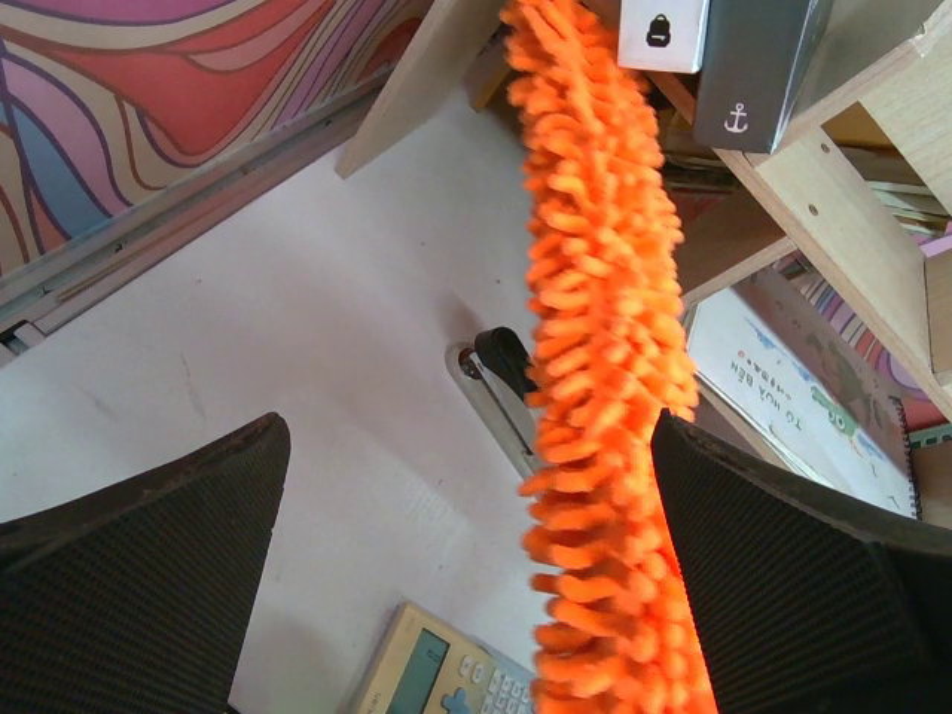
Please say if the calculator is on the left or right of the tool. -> left
